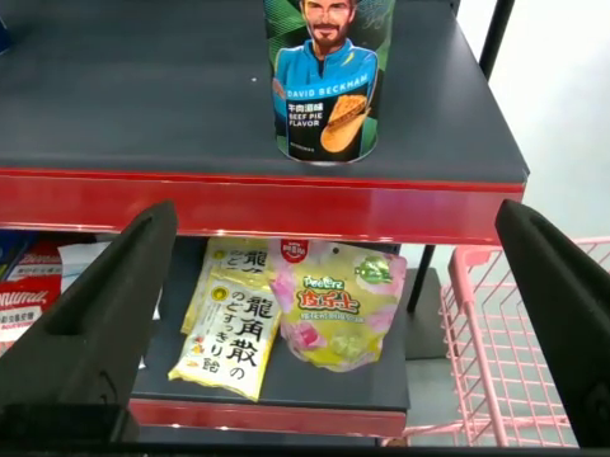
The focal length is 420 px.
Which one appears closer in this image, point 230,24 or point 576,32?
point 230,24

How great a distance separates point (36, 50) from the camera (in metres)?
0.373

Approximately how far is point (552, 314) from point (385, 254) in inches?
15.50

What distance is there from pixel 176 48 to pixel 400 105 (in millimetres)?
215

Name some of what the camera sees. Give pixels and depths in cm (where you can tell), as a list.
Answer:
- green can (329, 76): 20.1 cm
- pink wire cart (533, 343)

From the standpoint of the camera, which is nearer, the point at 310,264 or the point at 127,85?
the point at 127,85

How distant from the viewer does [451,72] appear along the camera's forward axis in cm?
32.1

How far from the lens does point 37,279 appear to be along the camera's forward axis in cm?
66.1

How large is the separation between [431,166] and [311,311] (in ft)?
1.098

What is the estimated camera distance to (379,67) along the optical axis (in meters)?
0.210

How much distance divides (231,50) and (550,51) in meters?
2.688

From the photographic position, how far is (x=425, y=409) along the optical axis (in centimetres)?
107.0

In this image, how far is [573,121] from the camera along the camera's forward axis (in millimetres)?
2007

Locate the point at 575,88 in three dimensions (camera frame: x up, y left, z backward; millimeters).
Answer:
(737, -1416, -2184)

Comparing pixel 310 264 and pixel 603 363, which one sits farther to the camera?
pixel 310 264

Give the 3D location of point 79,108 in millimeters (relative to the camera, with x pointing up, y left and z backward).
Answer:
(86, 163, -297)

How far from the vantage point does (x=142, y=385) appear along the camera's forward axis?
587mm

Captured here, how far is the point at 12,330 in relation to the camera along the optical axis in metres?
0.611
